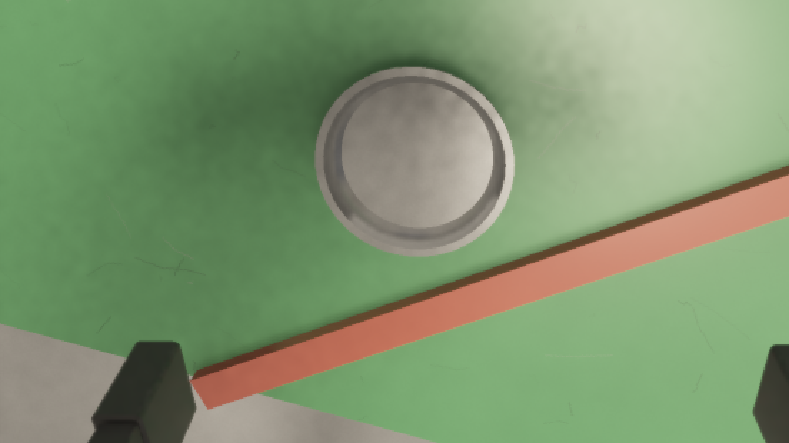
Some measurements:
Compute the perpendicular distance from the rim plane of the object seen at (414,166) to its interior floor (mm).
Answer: 9
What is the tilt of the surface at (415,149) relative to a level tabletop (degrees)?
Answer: 0
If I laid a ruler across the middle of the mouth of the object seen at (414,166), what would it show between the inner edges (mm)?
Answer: 60
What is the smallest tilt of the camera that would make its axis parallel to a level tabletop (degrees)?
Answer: 66
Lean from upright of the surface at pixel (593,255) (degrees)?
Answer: 90
